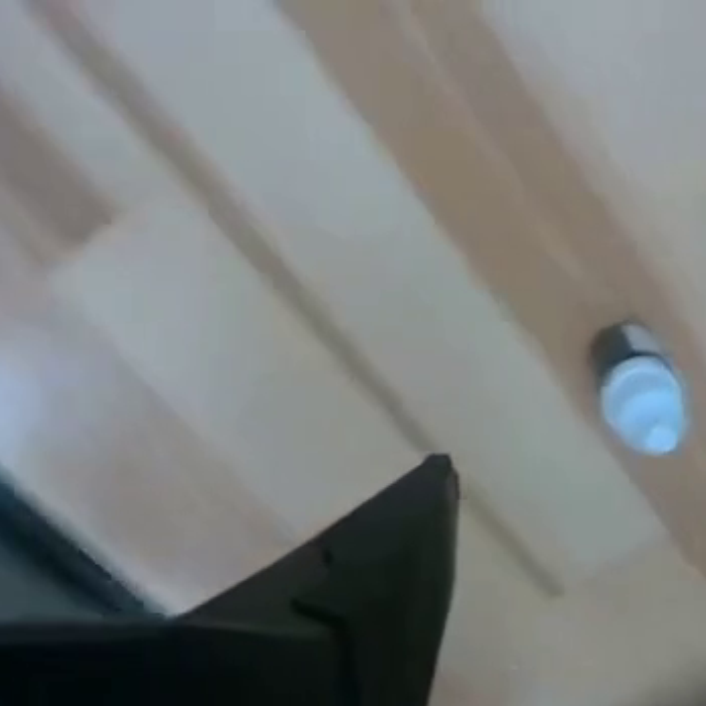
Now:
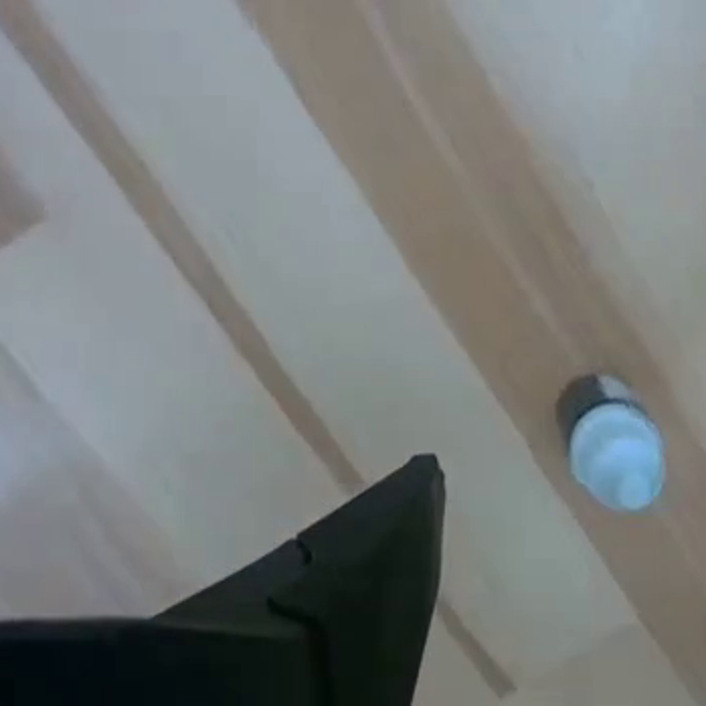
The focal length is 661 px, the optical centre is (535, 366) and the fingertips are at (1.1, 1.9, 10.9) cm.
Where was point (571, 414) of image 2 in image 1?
[599, 359]
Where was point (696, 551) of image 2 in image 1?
out of view
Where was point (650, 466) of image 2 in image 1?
[674, 414]
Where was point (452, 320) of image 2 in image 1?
[488, 281]
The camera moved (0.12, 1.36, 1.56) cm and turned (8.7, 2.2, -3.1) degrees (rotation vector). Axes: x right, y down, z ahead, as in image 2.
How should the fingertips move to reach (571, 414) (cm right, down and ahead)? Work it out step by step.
In image 1: (599, 359)
Lens distortion: small
Without the rotation = (599, 359) rotated by (-8.7, -2.2, 3.1) degrees = (572, 463)
Parallax in y = 463 − 414 = 49 px
Pixels from centre = 463 − 366 = 97 px
Depth = (focal length × move down − pixels from centre × move ahead) ÷ parallax = (661 × 1.36 − 97 × 1.56) ÷ 49 = (898.96 − 151.32) ÷ 49 = 747.64 ÷ 49 = 15.3 cm
Right of the camera = (x − centre x) × depth ÷ focal length = (571 − 535) × 15.3 ÷ 661 = 0.8 cm
Down from the camera = (y − centre y) × depth ÷ focal length = (414 − 366) × 15.3 ÷ 661 = 1.1 cm
Offset = (right, down, depth) − fingertips = (0.8, 1.1, 15.3) − (1.1, 1.9, 10.9) = (-0.3, -0.8, 4.4) cm
Between the fingers? no
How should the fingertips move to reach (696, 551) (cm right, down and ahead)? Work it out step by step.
In image 1: out of view, so can't triangulate
Depth ≈ 16.5 cm
Right of the camera = (x − centre x) × depth ÷ focal length = (696 − 535) × 16.5 ÷ 661 = 4.0 cm
Down from the camera = (y − centre y) × depth ÷ focal length = (551 − 366) × 16.5 ÷ 661 = 4.6 cm
Offset = (right, down, depth) − fingertips = (4.0, 4.6, 16.5) − (1.1, 1.9, 10.9) = (2.9, 2.7, 5.6) cm
Between the fingers? no
